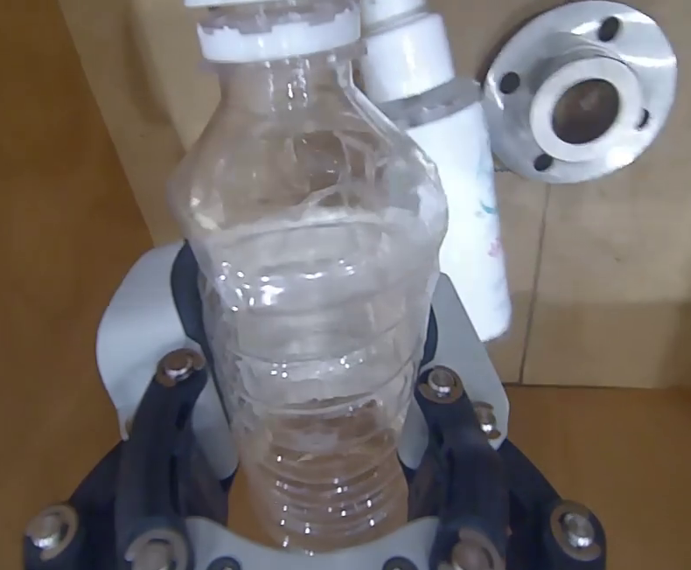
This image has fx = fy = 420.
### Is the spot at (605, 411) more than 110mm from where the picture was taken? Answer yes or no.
Yes.

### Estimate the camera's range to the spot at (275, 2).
About 69mm.

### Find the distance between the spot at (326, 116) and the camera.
The spot at (326, 116) sits about 79mm away.

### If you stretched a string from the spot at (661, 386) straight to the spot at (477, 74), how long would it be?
I'd say 170mm.

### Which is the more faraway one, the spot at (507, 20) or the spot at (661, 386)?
It's the spot at (661, 386).

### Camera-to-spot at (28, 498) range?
The camera is 134mm from the spot at (28, 498).

